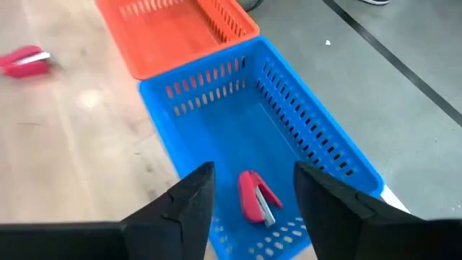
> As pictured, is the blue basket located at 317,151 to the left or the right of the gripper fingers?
right
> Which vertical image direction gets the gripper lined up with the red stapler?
down
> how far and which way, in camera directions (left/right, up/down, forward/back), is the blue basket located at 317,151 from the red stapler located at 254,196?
2.1 inches right, 1.3 inches up, 0.5 inches forward
